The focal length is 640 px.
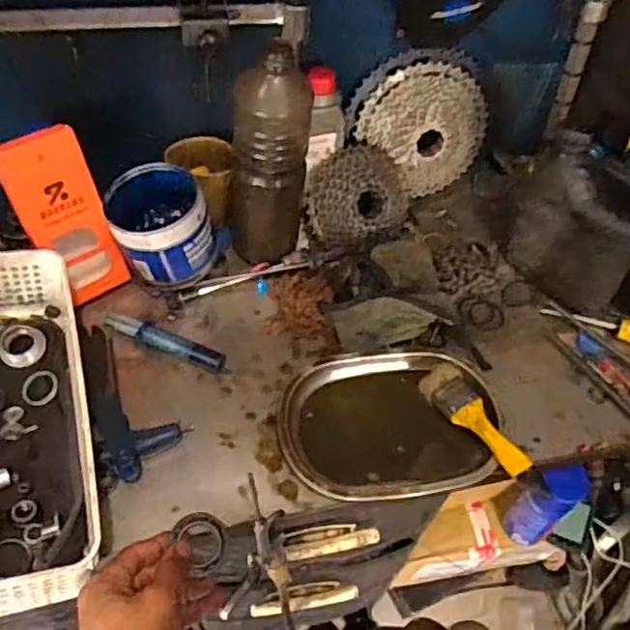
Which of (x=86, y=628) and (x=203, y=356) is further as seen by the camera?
(x=203, y=356)

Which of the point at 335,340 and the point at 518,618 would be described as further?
the point at 518,618

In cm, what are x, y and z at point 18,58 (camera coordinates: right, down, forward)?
(-27.0, -23.4, 58.2)

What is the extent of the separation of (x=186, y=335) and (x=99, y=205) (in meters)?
0.16

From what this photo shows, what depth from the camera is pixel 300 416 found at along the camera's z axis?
25.19 inches

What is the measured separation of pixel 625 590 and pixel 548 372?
0.79 m

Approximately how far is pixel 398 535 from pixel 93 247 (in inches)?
19.59

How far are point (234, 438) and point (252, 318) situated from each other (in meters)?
0.14

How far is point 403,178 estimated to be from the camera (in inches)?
30.34

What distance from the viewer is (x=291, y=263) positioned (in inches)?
28.63

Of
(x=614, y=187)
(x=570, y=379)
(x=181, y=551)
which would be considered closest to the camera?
(x=181, y=551)

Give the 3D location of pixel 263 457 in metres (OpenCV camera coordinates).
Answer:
(-0.051, 0.140, 0.626)

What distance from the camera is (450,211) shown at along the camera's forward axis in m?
0.82

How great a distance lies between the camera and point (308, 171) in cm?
72.8

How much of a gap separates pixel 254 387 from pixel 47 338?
0.22 meters

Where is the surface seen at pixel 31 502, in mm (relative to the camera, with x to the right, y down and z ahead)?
(-241, 160, 543)

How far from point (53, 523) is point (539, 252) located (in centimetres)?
55.1

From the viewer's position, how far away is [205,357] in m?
0.66

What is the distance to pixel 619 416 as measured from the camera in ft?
2.20

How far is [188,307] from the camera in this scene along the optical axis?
71.5cm

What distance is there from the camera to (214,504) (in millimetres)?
585

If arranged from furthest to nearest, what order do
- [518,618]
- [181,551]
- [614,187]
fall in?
1. [518,618]
2. [614,187]
3. [181,551]

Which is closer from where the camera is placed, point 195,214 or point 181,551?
point 181,551
